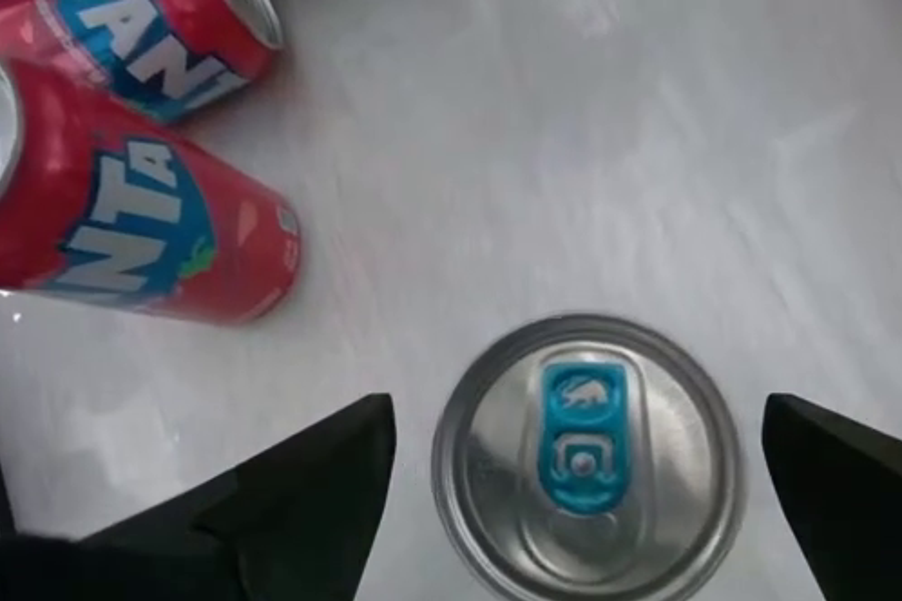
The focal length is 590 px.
How distant is the red can at [167, 51] from the gripper fingertips?
Approx. 9.1 inches.
